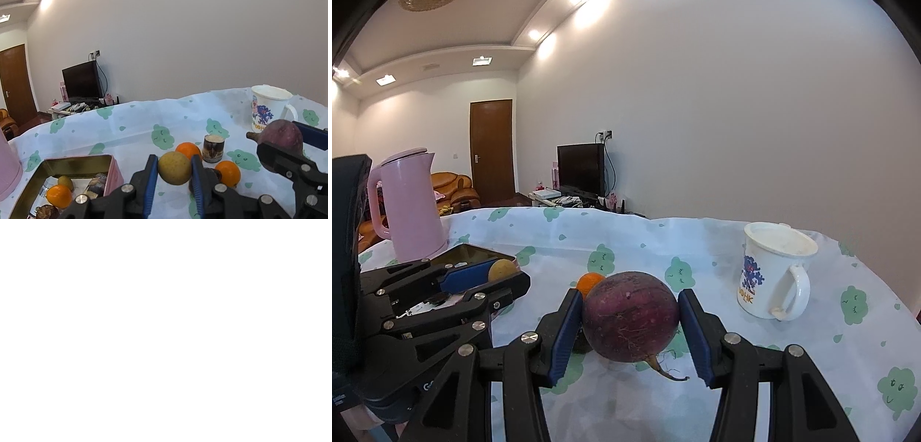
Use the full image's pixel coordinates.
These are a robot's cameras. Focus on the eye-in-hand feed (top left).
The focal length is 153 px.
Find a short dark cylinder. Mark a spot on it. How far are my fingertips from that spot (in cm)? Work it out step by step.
Where the fingertips would meet: pixel (174, 160), depth ≈ 13.1 cm
Short dark cylinder: pixel (212, 148), depth ≈ 23.3 cm
Ahead = object depth - fingertip depth = 23.3 - 13.1 = 10.2 cm
Right of the fingertips ≈ 6.0 cm
Down from the fingertips ≈ 0.9 cm
Distance = √(ahead² + right² + down²) = √(10.2² + 6.0² + 0.9²) = 11.9 cm
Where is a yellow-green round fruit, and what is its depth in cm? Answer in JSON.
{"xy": [174, 167], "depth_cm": 10.5}
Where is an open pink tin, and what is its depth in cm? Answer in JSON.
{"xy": [115, 169], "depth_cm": 19.0}
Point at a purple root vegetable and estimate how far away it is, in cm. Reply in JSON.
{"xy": [282, 135], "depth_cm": 10.3}
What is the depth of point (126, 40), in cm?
132.8
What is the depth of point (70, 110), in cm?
158.3
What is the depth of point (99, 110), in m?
0.330
